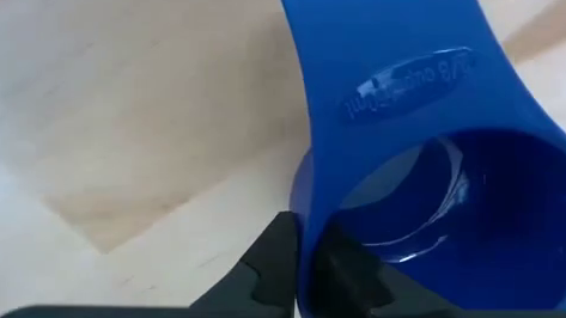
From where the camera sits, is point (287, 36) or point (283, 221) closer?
point (283, 221)

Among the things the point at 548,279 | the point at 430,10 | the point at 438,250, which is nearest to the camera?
the point at 430,10

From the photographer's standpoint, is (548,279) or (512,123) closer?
(512,123)

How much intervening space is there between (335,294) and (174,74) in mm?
79

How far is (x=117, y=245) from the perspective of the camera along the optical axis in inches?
5.35

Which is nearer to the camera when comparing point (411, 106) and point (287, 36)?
point (411, 106)

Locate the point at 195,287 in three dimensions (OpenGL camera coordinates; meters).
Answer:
(-0.035, -0.052, -0.154)

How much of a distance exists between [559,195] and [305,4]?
0.084 meters

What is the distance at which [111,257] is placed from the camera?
5.41 inches

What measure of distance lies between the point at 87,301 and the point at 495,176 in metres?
0.149

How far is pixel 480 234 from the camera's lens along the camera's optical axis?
0.405 ft

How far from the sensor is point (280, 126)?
0.435ft

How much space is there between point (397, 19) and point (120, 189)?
0.323ft

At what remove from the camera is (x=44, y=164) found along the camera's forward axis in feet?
0.381

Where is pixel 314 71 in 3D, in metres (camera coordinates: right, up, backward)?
(0.006, 0.018, -0.079)

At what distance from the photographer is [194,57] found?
4.52 inches

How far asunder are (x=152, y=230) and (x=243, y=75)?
0.064m

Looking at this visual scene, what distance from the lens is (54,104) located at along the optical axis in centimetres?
11.0

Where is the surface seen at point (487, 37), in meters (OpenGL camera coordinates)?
(0.043, 0.025, -0.082)

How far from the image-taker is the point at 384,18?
0.079 m

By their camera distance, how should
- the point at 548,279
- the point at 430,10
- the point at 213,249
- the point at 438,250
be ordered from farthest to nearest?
the point at 213,249
the point at 438,250
the point at 548,279
the point at 430,10

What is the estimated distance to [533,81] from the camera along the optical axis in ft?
0.504
